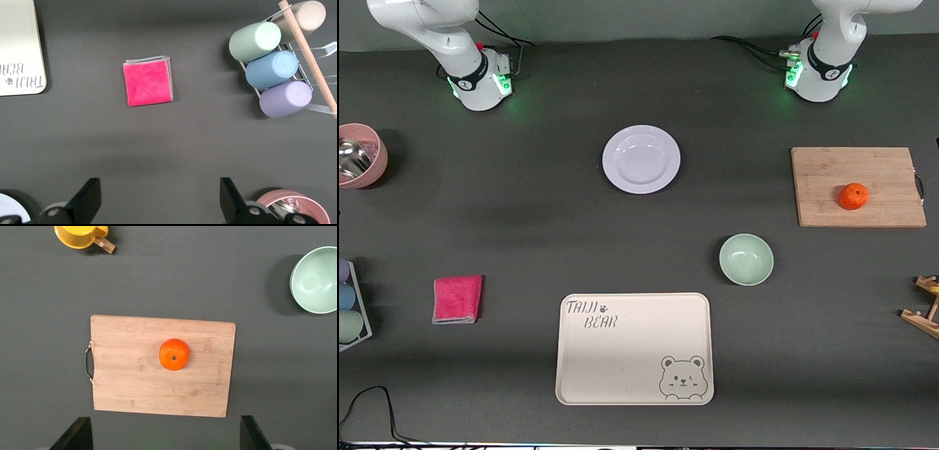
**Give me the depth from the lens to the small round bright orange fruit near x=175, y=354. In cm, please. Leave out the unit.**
53.5

